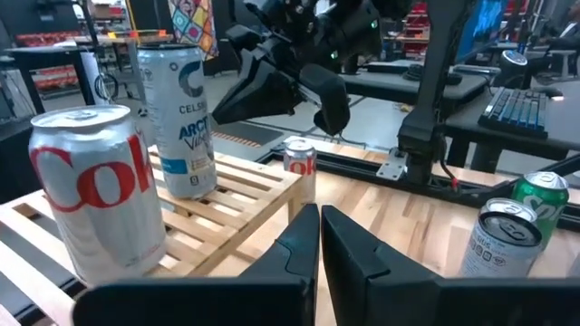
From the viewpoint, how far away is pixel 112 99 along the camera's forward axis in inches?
127.05

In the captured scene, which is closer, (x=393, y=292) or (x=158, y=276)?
(x=393, y=292)

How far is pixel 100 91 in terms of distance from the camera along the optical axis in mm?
3086

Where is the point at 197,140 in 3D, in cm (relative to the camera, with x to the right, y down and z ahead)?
(-9.5, -2.5, 29.3)

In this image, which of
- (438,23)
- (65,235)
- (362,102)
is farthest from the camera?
(362,102)

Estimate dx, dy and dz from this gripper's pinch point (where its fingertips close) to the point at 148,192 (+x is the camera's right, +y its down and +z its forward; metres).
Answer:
(-0.113, 0.000, 0.099)

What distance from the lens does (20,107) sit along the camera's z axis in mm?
2785

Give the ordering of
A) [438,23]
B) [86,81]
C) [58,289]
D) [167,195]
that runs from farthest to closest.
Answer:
[86,81], [438,23], [167,195], [58,289]

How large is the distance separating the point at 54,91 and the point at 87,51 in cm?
130.3

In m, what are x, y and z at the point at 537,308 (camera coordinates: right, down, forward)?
(0.030, 0.017, 0.035)

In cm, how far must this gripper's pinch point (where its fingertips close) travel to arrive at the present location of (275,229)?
44.1

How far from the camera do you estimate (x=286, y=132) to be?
11.044 ft

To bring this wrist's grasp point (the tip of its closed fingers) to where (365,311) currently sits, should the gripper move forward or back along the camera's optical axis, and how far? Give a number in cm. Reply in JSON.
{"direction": "back", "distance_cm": 5.0}

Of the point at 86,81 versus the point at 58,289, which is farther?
the point at 86,81

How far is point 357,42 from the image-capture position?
0.32 m

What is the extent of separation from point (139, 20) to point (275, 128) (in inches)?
115.66

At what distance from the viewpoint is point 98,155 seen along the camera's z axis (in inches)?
6.87

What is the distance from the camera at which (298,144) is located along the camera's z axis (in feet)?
1.91

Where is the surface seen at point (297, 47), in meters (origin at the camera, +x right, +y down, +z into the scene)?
(0.005, -0.113, 0.281)

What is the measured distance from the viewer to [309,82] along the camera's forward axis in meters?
0.24

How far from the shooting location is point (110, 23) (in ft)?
13.93

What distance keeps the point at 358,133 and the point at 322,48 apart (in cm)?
303.8

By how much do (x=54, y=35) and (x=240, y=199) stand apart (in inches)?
133.44

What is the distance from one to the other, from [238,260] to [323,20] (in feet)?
1.20

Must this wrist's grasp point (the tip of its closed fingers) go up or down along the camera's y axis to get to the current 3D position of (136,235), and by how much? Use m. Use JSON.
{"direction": "down", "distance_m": 0.030}

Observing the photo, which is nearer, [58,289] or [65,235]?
[65,235]

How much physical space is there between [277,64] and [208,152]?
0.380 ft
